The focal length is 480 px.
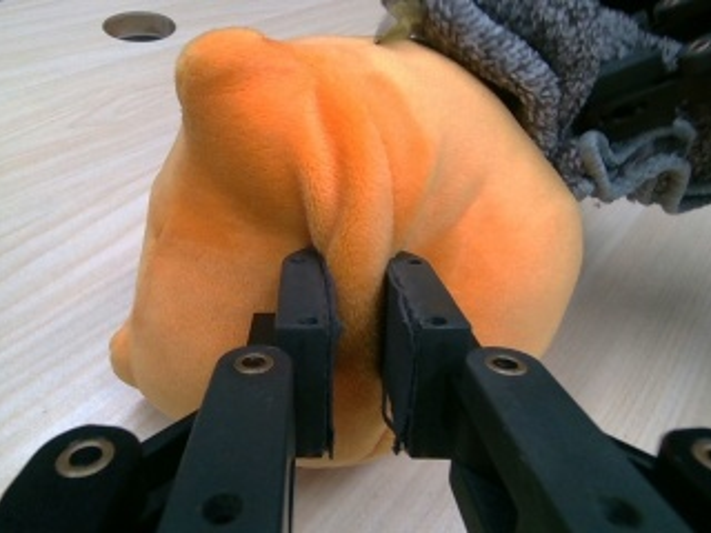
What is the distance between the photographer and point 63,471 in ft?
0.170

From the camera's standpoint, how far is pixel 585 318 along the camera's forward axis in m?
0.218

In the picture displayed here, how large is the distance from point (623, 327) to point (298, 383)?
0.622ft

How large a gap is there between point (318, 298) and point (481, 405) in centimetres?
3.1

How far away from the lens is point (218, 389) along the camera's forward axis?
6.4cm

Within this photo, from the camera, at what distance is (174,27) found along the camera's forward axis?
0.333 m

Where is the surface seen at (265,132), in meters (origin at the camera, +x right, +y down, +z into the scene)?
(-0.018, -0.026, 0.092)

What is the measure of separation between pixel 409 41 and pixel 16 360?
0.163m

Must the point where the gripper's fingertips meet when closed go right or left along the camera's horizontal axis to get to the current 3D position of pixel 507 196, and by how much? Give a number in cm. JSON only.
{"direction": "right", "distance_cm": 4.0}

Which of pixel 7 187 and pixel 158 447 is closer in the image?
pixel 158 447

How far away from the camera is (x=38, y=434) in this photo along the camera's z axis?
0.141 metres

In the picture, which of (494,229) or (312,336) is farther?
(494,229)

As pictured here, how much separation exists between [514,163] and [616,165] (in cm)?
4.5

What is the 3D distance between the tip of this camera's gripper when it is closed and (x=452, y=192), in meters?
0.033

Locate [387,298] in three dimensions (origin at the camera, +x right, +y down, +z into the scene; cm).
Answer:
(0.6, 0.6, 9.4)

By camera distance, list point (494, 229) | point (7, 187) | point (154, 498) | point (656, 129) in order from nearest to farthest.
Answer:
1. point (154, 498)
2. point (494, 229)
3. point (656, 129)
4. point (7, 187)

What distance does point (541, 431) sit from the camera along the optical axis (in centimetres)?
5.9

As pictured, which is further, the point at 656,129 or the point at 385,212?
the point at 656,129

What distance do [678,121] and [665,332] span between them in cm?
10.8

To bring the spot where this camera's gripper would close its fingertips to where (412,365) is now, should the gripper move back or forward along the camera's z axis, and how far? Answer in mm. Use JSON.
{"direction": "back", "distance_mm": 35}

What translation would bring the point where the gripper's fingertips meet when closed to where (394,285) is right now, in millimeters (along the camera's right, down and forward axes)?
(7, -3, -23)

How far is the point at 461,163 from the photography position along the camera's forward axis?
0.417ft

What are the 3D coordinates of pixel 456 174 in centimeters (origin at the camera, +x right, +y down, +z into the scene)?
(2.5, -2.4, 12.5)

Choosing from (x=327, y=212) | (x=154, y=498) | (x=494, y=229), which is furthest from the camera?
(x=494, y=229)

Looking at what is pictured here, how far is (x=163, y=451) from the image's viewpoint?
0.064 m

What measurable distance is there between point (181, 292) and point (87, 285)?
0.332ft

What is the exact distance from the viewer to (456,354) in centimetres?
7.7
